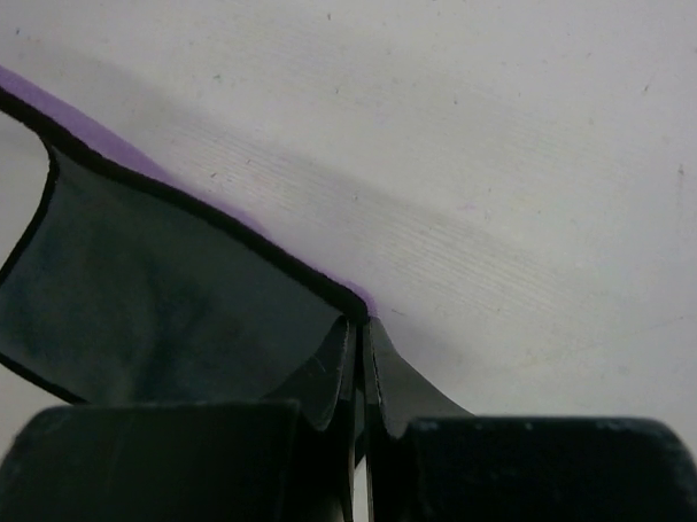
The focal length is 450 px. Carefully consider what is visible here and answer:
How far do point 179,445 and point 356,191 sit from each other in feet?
0.925

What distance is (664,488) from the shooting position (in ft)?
0.097

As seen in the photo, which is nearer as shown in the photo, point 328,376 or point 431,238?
point 328,376

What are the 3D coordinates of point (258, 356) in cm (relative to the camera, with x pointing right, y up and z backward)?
(-6.0, -6.4, -30.5)

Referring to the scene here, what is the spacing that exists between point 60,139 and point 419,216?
0.872 feet

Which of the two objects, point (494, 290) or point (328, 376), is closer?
point (328, 376)

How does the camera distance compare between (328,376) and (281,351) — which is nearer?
(328,376)

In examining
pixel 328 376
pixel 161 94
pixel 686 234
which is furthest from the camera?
pixel 161 94

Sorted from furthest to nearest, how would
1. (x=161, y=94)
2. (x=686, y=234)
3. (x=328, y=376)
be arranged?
(x=161, y=94) → (x=686, y=234) → (x=328, y=376)

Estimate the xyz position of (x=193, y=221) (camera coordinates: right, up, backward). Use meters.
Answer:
(-0.107, 0.027, -0.317)

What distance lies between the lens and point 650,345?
279 mm

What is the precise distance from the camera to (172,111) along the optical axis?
32.6 centimetres

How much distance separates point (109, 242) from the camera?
1.062 feet

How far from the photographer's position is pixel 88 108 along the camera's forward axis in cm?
33.4

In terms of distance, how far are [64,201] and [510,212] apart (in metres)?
0.313

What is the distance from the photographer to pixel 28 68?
341 millimetres

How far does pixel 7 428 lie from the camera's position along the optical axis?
326 millimetres

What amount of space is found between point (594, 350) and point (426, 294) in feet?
0.373

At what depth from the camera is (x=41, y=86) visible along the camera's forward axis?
339mm

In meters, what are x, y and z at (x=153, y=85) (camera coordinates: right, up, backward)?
(-0.140, 0.126, -0.329)

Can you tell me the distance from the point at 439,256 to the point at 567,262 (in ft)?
0.273

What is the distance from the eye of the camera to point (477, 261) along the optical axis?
295mm

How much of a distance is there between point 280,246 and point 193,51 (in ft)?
0.507
